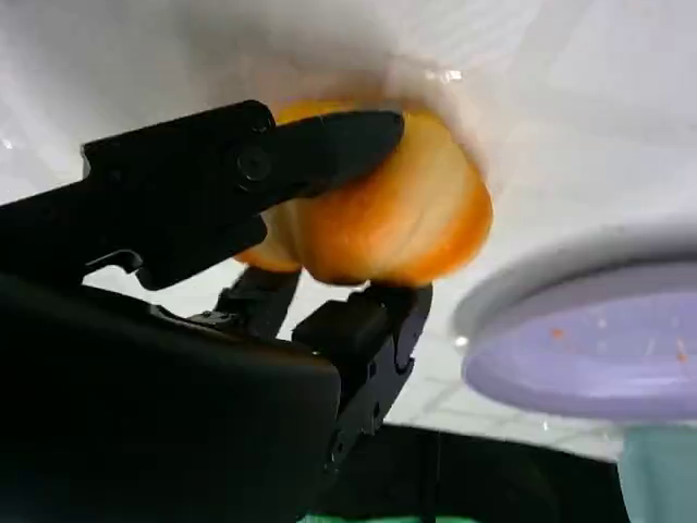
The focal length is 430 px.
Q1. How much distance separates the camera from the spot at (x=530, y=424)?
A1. Maybe 17.9 inches.

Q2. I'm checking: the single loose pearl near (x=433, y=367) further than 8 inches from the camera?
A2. I don't see any single loose pearl in this image.

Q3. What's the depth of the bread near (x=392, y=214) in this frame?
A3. 4.2 inches from the camera.

